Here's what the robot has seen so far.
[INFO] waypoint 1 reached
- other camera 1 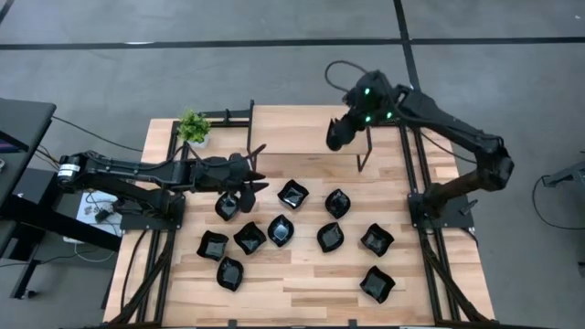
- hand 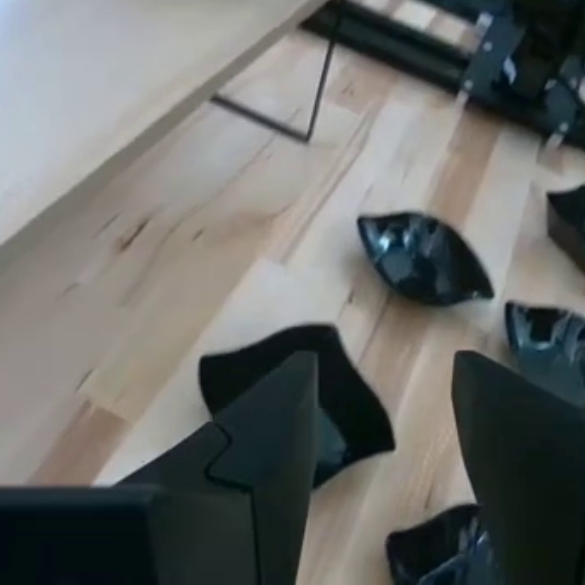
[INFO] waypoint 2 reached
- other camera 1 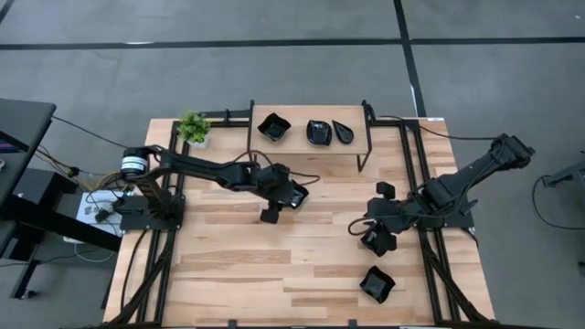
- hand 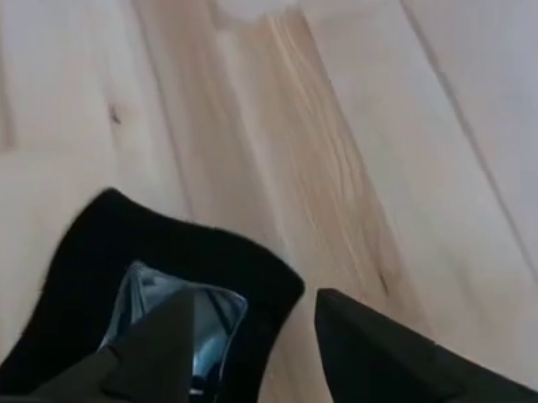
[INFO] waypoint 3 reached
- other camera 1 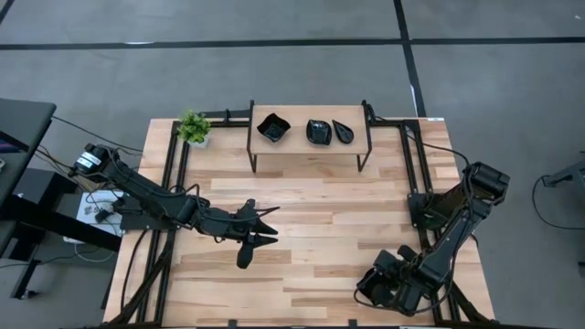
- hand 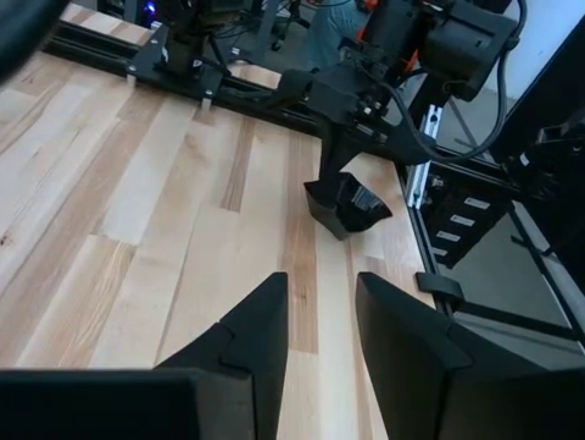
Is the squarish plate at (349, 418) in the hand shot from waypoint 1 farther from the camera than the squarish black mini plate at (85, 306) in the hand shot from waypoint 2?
Yes

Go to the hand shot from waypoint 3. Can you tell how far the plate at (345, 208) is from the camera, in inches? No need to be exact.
Approximately 18 inches

